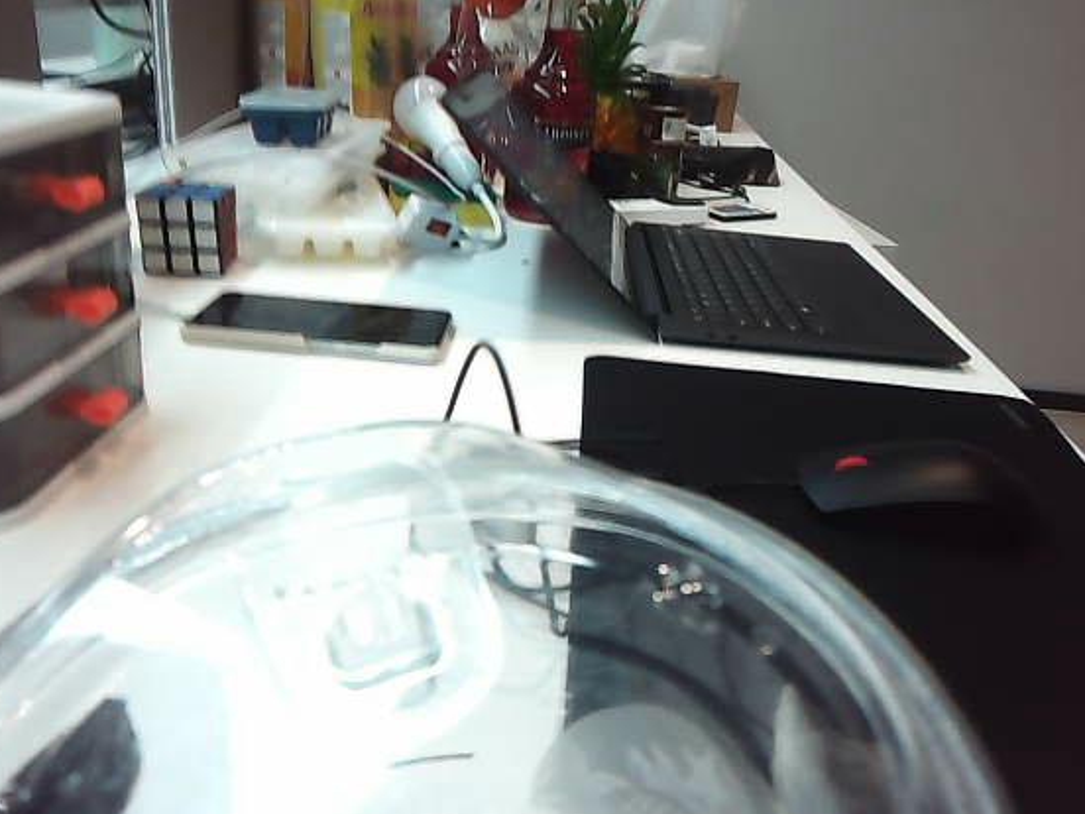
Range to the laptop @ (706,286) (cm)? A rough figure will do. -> 71 cm
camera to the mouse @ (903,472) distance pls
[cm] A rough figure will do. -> 42 cm
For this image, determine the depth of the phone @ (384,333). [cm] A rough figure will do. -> 57 cm
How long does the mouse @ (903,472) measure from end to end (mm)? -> 102 mm
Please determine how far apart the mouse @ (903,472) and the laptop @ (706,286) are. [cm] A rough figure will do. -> 32 cm
